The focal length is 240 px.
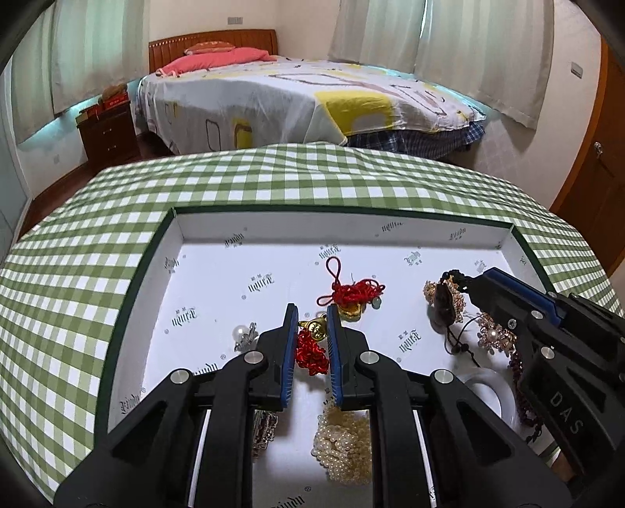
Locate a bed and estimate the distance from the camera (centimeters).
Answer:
(293,98), 36.7 centimeters

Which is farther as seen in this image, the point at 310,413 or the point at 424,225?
the point at 424,225

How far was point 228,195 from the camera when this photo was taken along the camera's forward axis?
235 mm

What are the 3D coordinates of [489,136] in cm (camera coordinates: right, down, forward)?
(116.4, -75.9, 113.3)

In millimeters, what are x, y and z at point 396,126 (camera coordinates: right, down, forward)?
(195, -295, 486)

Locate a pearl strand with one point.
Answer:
(344, 446)

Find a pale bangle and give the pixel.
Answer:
(488,391)

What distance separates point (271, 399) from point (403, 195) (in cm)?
23.5

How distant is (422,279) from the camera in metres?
0.18

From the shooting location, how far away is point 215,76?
566mm

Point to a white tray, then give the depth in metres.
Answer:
(274, 231), 0.187 metres

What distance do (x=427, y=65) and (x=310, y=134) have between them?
4.957 ft

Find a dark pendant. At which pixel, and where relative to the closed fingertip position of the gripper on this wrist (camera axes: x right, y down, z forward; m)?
(443, 307), offset (0.091, 0.003, 0.016)

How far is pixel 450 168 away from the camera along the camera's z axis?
1.298 ft

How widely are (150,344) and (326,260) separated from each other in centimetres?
14.2

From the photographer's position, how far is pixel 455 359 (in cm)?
13.3

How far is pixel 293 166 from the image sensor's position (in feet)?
0.98

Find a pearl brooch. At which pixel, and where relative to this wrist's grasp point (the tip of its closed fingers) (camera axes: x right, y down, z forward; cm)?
(244, 334), offset (-4.0, 1.4, 0.2)

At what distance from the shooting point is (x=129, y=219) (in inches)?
7.99

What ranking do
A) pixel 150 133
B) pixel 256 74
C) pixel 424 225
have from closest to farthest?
pixel 424 225 → pixel 256 74 → pixel 150 133

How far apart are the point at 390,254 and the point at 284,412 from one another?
0.472ft

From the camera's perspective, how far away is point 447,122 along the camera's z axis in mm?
750

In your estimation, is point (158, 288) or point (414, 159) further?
point (414, 159)
